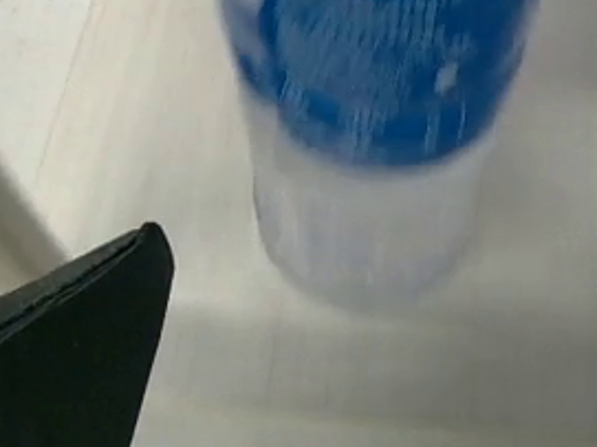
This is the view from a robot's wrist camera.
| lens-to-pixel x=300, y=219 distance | 9.0 in |
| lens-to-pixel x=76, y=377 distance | 4.7 in |
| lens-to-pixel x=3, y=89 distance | 14.9 in |
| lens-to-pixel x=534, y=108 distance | 11.4 in |
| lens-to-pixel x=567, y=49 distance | 11.8 in |
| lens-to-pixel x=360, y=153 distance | 6.8 in |
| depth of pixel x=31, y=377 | 4.3 in |
